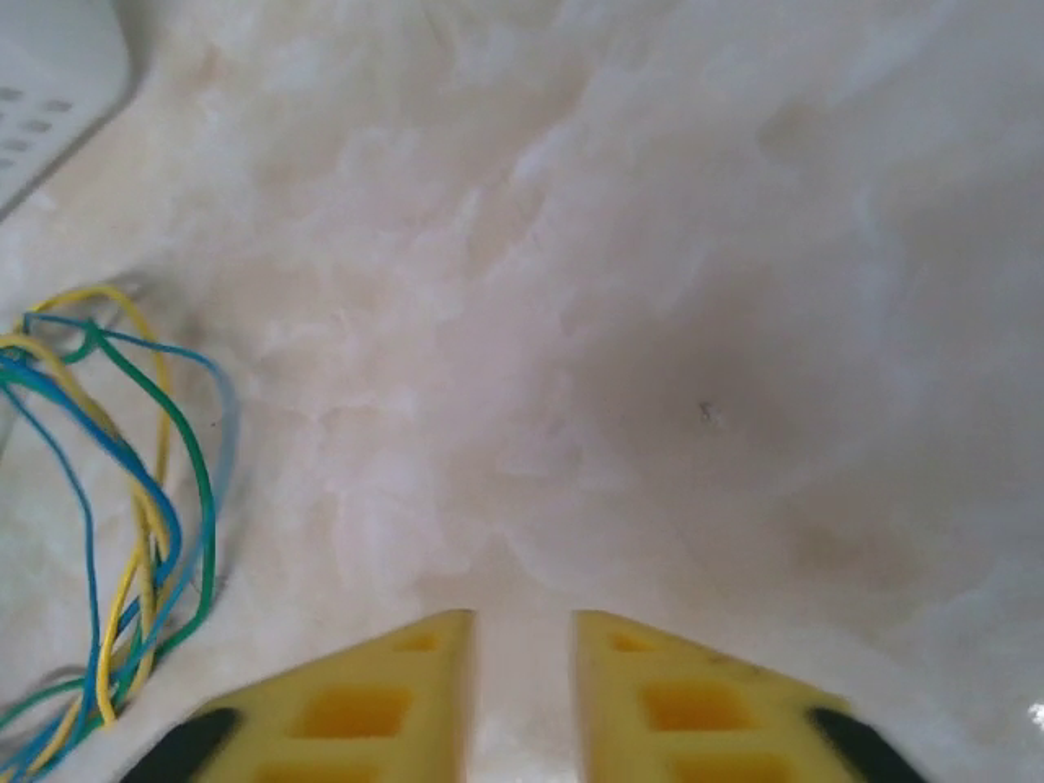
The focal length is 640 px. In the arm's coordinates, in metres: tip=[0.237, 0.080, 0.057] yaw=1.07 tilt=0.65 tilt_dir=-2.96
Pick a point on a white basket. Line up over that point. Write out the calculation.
White basket: pixel (62, 48)
Spot straight below the gripper: (622, 570)
Gap right in the picture: about -0.150 m
Gap up in the picture: about 0.137 m
Picture right, in the arm's axes = (cos(yaw), sin(yaw)) = (cos(1.07), sin(1.07)) = (0.480, 0.877)
Picture up, in the arm's axes = (-sin(yaw), cos(yaw)) = (-0.877, 0.480)
Move = gap right * picture right + gap up * picture up = -0.150 * (0.480, 0.877) + 0.137 * (-0.877, 0.480) = (-0.192, -0.066) m
Target = tip + move = (0.237, 0.080) + (-0.192, -0.066) = (0.045, 0.014) m
Distance to move = sqrt((-0.192)^2 + (-0.066)^2) = 0.203 m
Lined up to begin with (within 0.02 m)? 0.203 >= 0.02, so no
